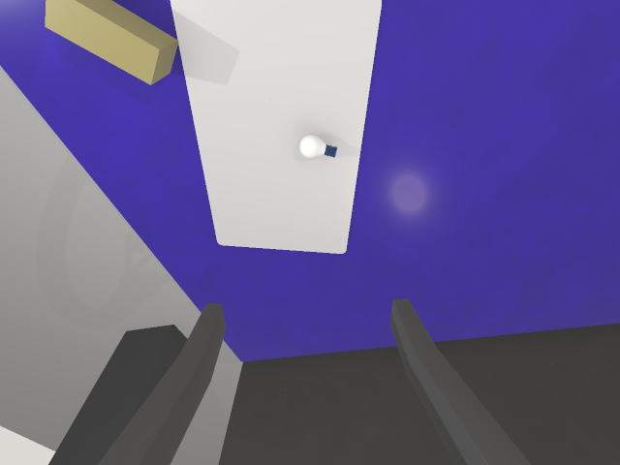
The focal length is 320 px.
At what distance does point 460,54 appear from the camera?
0.341 m

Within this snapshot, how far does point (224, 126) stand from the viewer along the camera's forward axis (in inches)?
15.96

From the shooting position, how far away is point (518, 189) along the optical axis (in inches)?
17.16

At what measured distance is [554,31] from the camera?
323 millimetres

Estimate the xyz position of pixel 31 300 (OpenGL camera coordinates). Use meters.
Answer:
(-1.773, -0.435, -2.061)

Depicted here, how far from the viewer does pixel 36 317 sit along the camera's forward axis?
85.75 inches

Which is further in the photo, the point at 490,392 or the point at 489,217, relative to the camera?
the point at 490,392

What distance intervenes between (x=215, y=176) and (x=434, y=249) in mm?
350

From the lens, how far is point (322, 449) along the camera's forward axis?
60.8cm

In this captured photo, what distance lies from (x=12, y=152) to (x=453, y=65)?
1.770 metres

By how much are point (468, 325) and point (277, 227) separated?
42.3 centimetres

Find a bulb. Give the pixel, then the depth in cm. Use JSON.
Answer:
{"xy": [316, 147], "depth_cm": 38.7}

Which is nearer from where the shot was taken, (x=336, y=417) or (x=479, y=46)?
(x=479, y=46)

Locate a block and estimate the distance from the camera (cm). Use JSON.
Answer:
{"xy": [114, 36], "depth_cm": 30.6}

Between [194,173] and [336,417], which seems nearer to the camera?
[194,173]

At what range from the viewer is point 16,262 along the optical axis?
183.2 centimetres

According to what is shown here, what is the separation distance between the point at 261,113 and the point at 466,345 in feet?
2.000

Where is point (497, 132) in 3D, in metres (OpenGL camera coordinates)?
(0.225, 0.121, -0.389)

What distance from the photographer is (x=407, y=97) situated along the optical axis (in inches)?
14.61
